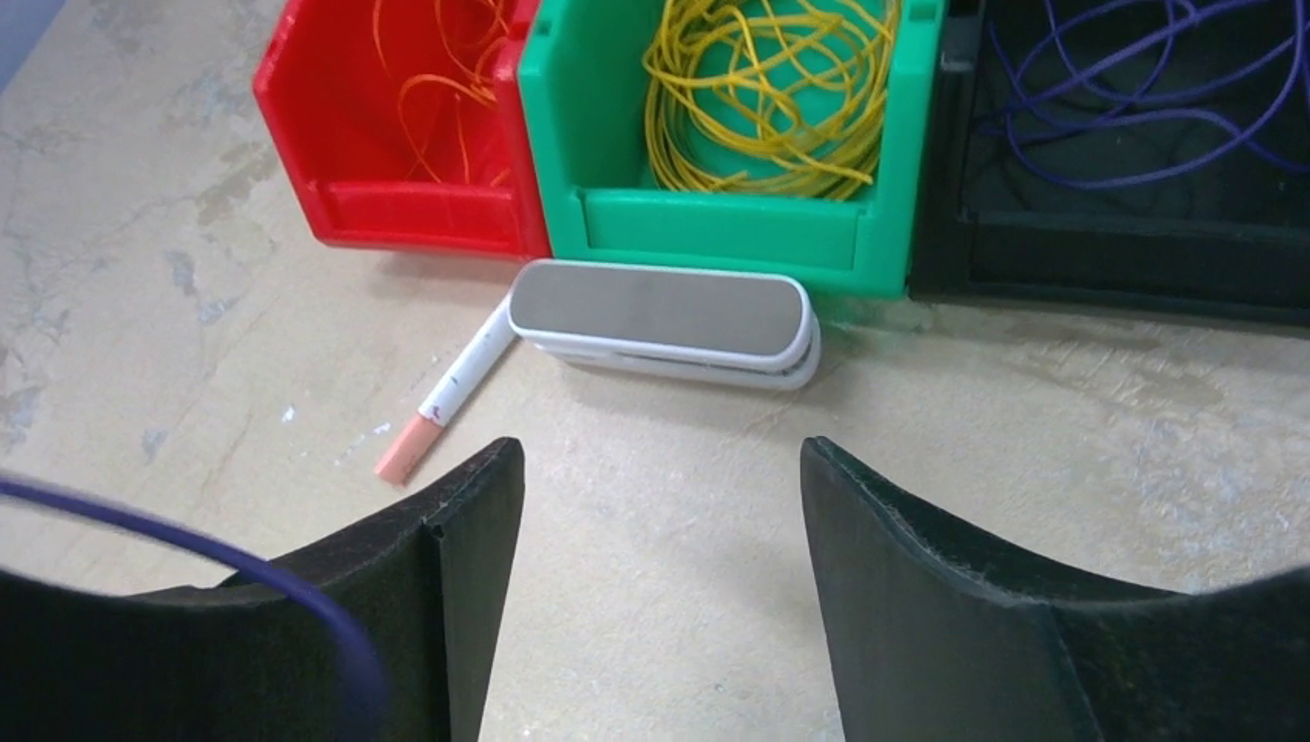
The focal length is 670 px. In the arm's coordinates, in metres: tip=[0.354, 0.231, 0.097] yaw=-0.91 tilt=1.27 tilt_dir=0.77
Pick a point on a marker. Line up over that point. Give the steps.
Marker: at (488, 347)
Where the gripper would land: (745, 512)
Error right in the image ≈ -0.098 m
Error up in the image ≈ 0.069 m
Image right, in the arm's axes = (cos(yaw), sin(yaw)) = (cos(-0.91), sin(-0.91)) = (0.614, -0.790)
Image up, in the arm's axes = (-sin(yaw), cos(yaw)) = (0.790, 0.614)
Move = error right × image right + error up × image up = -0.098 × (0.614, -0.790) + 0.069 × (0.790, 0.614) = (-0.006, 0.120) m
Goal = tip + move = (0.354, 0.231) + (-0.006, 0.120) = (0.348, 0.351) m
Distance to move = √((-0.006)² + 0.120²) = 0.120 m
Already lined up (within 0.02 m)? 0.120 ≥ 0.02, so no
